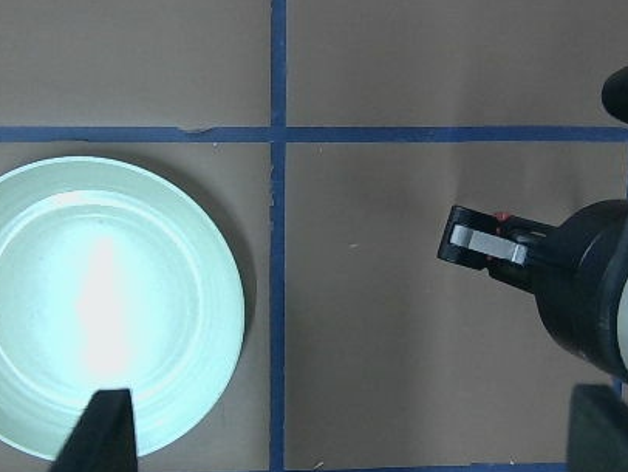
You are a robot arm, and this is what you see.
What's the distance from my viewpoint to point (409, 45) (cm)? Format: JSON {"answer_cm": 46.3}
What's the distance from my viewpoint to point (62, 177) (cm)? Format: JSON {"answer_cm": 44.3}
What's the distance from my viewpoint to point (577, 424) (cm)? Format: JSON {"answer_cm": 14.3}
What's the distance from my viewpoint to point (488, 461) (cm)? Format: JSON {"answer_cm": 52.0}
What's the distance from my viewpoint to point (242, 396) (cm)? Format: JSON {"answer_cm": 49.6}
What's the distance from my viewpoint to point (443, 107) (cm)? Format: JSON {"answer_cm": 47.2}
